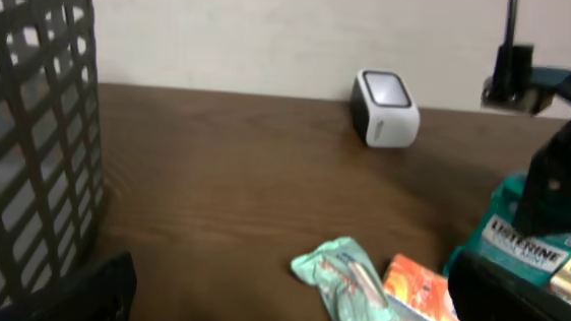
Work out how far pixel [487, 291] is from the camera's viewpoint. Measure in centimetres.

Somewhere near 7.3 cm.

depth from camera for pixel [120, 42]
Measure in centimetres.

The depth is 54.8 cm.

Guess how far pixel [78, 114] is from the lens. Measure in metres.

0.238 m.

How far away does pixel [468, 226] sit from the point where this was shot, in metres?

Close to 0.409 m.

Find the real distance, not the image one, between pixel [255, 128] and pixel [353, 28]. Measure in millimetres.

About 254 mm apart.

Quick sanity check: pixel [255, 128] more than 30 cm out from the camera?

Yep.

